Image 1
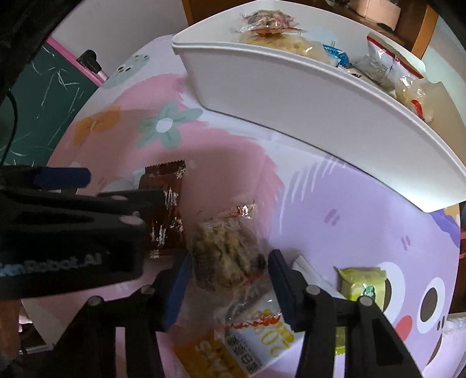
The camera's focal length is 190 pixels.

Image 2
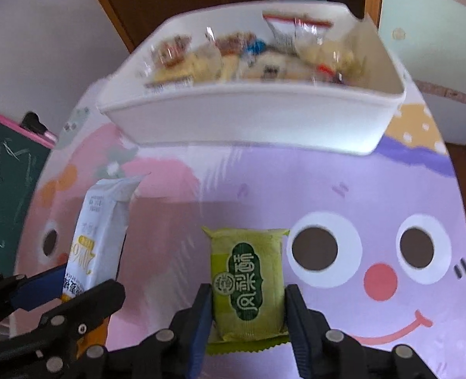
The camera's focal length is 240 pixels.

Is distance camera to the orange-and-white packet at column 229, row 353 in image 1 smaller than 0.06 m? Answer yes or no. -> No
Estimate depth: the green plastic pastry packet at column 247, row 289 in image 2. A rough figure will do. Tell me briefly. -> Looks like 0.11 m.
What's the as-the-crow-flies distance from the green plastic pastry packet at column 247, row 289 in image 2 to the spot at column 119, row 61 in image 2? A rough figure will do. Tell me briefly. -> Somewhere around 1.62 m.
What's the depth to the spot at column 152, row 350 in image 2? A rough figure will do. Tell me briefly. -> Around 0.06 m.
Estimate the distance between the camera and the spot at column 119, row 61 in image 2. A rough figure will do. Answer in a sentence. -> That's 1.24 m.
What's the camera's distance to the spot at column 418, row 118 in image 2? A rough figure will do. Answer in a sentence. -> The spot at column 418, row 118 in image 2 sits about 0.23 m away.
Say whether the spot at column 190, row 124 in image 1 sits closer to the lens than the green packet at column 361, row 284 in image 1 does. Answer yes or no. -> No
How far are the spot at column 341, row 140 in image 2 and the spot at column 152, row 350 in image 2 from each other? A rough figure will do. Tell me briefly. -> 0.22 m or so.
